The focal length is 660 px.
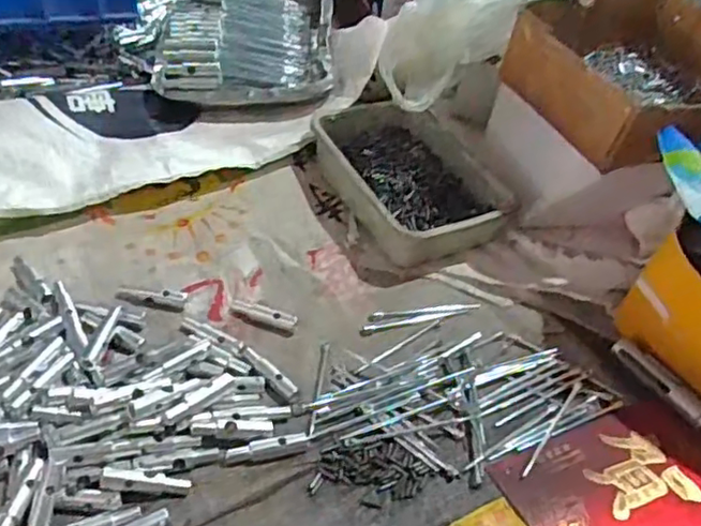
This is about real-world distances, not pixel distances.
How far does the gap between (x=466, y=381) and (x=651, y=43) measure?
0.395 meters

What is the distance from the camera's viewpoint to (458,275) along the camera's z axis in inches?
21.81

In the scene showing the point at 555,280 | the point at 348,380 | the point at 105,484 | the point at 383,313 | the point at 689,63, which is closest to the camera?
the point at 105,484

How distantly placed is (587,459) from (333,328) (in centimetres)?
19.4

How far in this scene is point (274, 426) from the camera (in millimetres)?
416

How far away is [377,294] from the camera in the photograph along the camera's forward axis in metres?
0.529

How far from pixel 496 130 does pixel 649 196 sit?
0.159 m

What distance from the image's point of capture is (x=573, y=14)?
0.613 m

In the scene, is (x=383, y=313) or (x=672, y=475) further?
(x=383, y=313)

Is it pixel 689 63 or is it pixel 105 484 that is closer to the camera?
pixel 105 484

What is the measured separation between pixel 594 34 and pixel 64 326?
52.3cm

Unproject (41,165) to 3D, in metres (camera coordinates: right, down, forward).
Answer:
(-0.260, -0.082, 0.553)

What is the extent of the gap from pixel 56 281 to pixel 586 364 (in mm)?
398

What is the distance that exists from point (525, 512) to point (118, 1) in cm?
57.8

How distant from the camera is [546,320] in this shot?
20.89 inches

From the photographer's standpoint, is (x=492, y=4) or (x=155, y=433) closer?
(x=155, y=433)

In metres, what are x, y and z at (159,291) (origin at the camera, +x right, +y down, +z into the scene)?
(-0.142, 0.022, 0.488)

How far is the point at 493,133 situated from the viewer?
2.225ft

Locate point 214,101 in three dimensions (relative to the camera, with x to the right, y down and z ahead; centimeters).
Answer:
(-13.1, -15.5, 64.4)

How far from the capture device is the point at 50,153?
57.0 centimetres

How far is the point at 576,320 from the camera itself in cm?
52.7

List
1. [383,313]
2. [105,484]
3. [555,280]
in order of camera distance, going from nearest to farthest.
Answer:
[105,484]
[383,313]
[555,280]

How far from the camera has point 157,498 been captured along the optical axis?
0.371 meters
